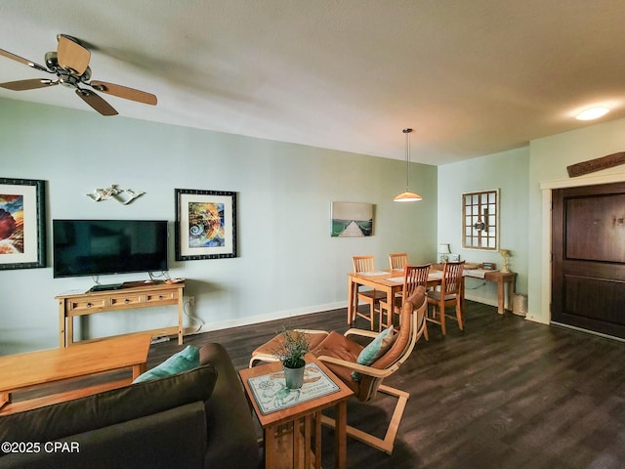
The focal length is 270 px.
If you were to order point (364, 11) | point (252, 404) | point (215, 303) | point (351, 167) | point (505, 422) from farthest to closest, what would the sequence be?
point (351, 167) > point (215, 303) > point (505, 422) > point (364, 11) > point (252, 404)

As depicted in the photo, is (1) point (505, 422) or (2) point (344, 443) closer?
(2) point (344, 443)

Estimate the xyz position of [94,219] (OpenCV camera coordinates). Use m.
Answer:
(-2.51, -0.17, 3.07)

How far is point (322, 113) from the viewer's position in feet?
10.0

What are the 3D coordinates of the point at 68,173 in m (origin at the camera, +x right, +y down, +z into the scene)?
(-2.74, -0.69, 3.00)

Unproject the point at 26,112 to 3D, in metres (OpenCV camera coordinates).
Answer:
(-3.05, -1.30, 2.85)

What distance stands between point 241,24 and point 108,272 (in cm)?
290

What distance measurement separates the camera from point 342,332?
11.8 ft

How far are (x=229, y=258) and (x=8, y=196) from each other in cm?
235

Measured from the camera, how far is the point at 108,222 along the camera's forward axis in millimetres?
3031

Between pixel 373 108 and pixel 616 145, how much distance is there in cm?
306

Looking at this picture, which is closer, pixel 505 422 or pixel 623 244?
pixel 505 422

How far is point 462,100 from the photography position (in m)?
2.73

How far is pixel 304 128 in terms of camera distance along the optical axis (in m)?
3.53

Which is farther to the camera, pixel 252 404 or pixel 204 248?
pixel 204 248

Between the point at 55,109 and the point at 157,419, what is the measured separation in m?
3.69

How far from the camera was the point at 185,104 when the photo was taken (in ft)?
9.41

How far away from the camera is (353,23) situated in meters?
1.72

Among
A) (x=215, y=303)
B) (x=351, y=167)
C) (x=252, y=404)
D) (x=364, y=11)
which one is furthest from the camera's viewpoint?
(x=351, y=167)

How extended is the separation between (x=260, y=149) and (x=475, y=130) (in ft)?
9.83

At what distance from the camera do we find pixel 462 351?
119 inches

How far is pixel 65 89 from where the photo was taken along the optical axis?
2.55m

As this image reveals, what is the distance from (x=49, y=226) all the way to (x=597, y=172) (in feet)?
21.5
